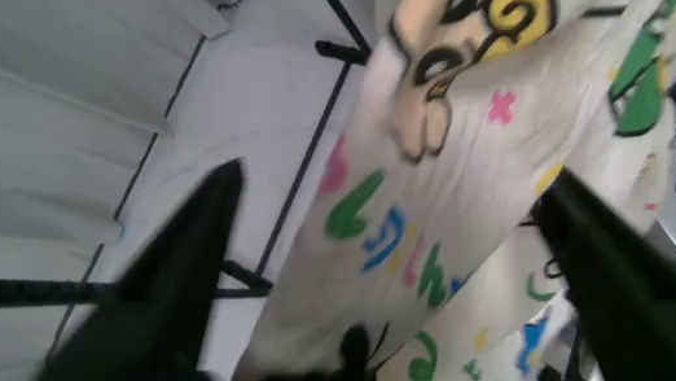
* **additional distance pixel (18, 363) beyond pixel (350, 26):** 0.9 ft
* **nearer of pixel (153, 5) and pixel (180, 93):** pixel (153, 5)
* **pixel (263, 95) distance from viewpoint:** 4.3 ft
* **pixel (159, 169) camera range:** 4.6 ft
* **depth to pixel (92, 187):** 4.2 ft
